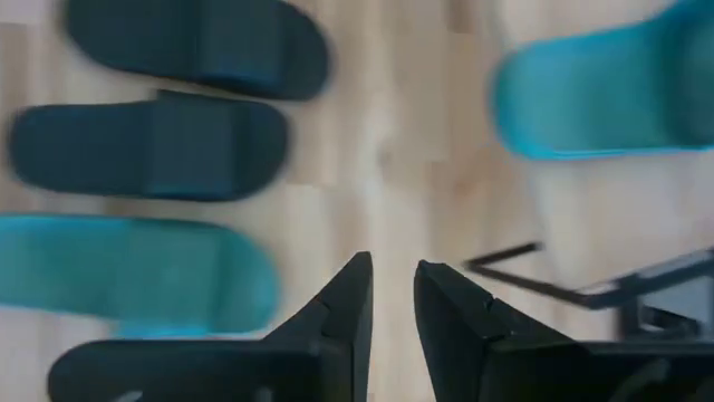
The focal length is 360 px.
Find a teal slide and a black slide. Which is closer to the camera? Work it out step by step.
Teal slide: at (604, 94), depth ≈ 24.5 cm
Black slide: at (182, 145), depth ≈ 30.4 cm
Depths: 24.5 < 30.4
Closer to the camera: teal slide
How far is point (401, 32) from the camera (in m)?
0.406
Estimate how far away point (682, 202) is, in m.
0.284
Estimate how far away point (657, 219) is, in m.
0.280
